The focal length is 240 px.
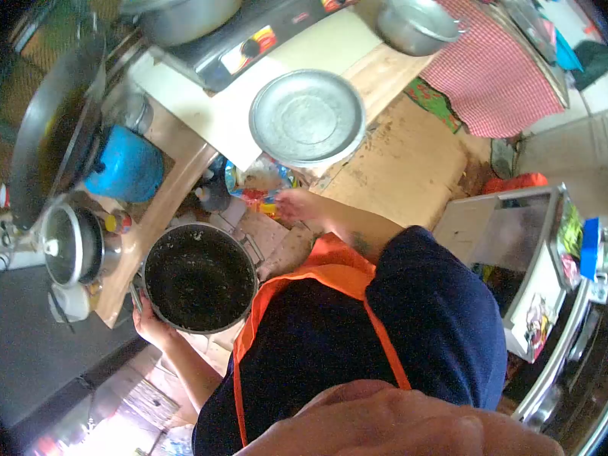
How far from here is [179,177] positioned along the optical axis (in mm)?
646

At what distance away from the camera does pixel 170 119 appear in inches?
25.42

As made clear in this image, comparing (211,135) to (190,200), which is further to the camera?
(190,200)

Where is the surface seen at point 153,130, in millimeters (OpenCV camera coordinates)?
(-514, -335, 629)

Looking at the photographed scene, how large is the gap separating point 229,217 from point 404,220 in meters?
0.96

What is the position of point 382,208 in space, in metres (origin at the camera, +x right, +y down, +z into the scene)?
(0.434, -0.111, 1.242)

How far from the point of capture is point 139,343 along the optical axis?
1.908 ft

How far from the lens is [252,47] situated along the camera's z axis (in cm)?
46.4

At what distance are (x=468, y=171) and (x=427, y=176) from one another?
34.0 cm

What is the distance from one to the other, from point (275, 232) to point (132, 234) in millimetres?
669

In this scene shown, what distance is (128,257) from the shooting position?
2.088 ft

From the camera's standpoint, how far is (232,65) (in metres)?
0.47

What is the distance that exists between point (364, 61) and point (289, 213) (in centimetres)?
50.6

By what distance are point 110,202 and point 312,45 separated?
830 millimetres

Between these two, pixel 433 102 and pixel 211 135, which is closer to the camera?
pixel 211 135

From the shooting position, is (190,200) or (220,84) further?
(190,200)

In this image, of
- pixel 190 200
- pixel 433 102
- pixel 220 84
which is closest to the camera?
pixel 220 84

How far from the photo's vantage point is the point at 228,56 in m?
0.45

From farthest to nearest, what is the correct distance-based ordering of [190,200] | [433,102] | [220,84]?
[433,102]
[190,200]
[220,84]

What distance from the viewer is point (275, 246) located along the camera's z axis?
44.47 inches

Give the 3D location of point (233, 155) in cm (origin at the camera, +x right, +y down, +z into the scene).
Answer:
(-17.3, -17.8, 54.0)

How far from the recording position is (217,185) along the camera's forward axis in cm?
102.9

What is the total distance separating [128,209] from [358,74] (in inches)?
32.78
